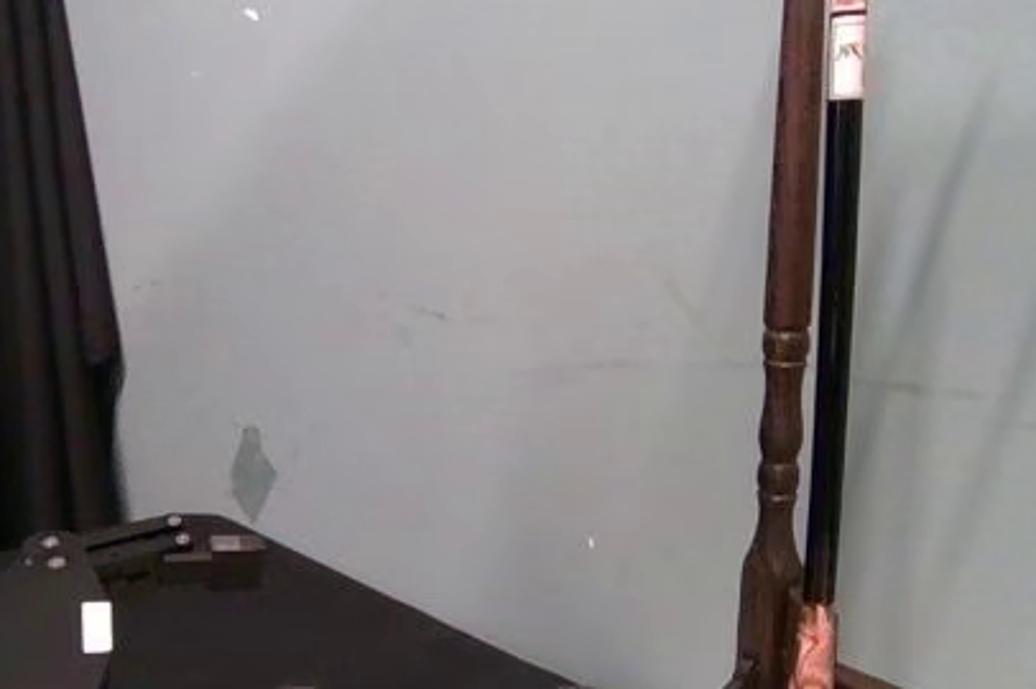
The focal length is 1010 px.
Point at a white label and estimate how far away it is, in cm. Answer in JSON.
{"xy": [845, 82], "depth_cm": 24.5}
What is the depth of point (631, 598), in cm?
49.0
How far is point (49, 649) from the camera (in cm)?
27.7
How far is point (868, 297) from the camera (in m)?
0.374
